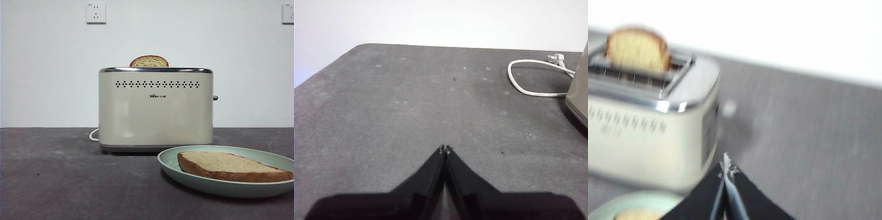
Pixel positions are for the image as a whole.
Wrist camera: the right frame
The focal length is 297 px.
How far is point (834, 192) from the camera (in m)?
0.508
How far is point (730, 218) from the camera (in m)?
0.109
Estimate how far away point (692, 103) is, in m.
0.396
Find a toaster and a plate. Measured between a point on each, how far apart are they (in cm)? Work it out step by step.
Toaster: at (635, 120), depth: about 40.1 cm
Plate: at (602, 215), depth: about 43.1 cm
Offset in the image plane: about 14.9 cm
Depth offset = 43.1 - 40.1 = 3.0 cm
Total distance = sqrt(offset in the image plane^2 + depth offset^2) = sqrt(14.9^2 + 3.0^2) = 15.2 cm
